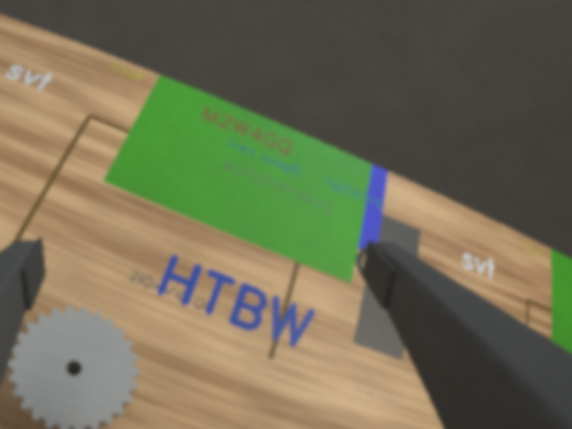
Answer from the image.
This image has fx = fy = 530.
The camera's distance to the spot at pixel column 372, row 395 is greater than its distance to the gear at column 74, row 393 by 6.9cm.
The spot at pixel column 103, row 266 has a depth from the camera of 23.0cm.
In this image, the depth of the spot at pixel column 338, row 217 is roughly 29.0cm.
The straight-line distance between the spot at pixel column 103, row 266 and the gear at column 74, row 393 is 6.7cm.
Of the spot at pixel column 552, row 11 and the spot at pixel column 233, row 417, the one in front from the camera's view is the spot at pixel column 233, row 417.
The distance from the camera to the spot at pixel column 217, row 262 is 25.2cm.
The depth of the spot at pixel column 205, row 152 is 27.9cm.
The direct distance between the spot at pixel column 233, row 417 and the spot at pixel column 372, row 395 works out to 7.1cm.
